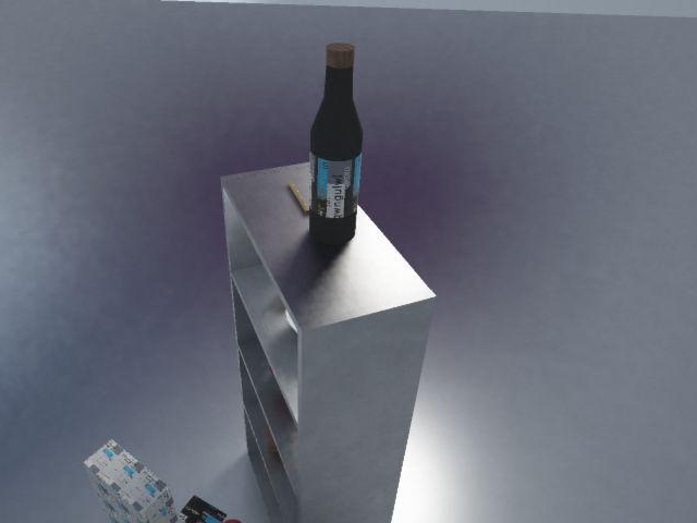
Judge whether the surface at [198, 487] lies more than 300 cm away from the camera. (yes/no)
No
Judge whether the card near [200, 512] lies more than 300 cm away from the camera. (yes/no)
No
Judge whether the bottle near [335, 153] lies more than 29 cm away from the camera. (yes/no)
Yes
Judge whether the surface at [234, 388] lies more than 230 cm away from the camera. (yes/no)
No
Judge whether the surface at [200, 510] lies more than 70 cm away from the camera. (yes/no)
Yes
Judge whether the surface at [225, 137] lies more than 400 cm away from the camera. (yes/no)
No
